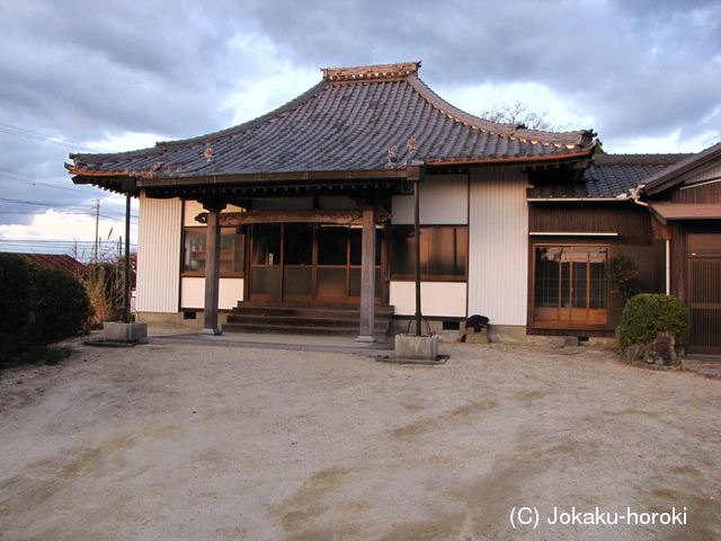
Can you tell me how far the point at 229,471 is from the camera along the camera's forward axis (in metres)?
4.30

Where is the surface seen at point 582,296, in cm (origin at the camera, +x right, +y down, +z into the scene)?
(430, 51, 1052)

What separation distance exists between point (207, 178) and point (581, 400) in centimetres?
698

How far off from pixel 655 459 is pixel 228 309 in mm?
9723

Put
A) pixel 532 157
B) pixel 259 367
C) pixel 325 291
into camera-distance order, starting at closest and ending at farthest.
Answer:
1. pixel 259 367
2. pixel 532 157
3. pixel 325 291

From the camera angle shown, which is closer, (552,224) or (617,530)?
(617,530)

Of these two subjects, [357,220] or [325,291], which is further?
[325,291]

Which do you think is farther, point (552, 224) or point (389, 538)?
point (552, 224)

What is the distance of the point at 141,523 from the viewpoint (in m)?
3.59

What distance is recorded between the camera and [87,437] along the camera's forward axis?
16.7 feet

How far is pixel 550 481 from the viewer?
3.79 m

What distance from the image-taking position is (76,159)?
35.8ft

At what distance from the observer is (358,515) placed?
3.51 metres

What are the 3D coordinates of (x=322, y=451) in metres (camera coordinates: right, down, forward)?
(-0.32, 1.54, 4.64)

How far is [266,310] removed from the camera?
1169cm

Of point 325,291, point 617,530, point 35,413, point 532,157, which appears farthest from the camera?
point 325,291

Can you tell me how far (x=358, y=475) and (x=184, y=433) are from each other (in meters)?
1.91

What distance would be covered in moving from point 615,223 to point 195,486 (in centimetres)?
899

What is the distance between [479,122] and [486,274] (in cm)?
331

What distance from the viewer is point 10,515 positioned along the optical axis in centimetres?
380

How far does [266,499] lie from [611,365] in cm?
623

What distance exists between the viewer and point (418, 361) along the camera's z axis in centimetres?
784

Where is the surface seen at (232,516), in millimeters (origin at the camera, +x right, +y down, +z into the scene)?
(-848, 1632, 3613)
